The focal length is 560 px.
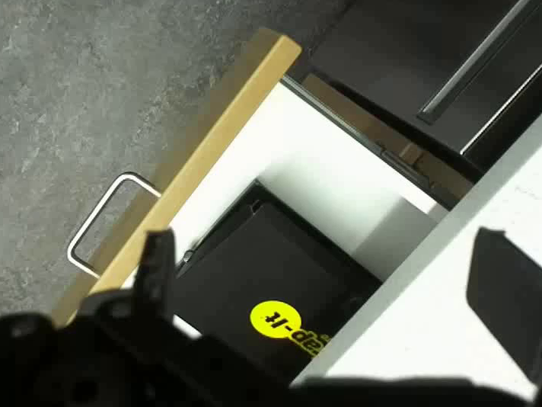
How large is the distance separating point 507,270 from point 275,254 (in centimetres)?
37.8

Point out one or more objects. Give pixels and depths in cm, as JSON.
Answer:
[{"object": "yellow sticker", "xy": [274, 318], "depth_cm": 55.0}]

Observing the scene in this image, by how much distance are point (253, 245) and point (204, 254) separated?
0.049 metres

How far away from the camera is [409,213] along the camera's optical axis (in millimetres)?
556

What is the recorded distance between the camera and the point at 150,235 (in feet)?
0.498

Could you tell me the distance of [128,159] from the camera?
124.3cm

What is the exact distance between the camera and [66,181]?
1241 mm

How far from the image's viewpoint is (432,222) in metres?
0.551

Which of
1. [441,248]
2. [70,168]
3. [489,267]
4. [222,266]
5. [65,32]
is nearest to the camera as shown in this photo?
[489,267]

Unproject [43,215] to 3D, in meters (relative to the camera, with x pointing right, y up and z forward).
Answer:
(-0.532, -0.028, 1.260)

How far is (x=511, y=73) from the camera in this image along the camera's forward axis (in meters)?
0.569

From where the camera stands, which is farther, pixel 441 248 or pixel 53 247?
pixel 53 247

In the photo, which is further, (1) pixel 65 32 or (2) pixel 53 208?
(2) pixel 53 208

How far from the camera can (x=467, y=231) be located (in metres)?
0.445

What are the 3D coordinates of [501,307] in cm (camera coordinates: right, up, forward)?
(5.8, -2.6, 15.2)

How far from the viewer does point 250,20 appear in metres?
1.178

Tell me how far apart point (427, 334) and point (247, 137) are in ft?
0.751

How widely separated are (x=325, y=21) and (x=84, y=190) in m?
0.654
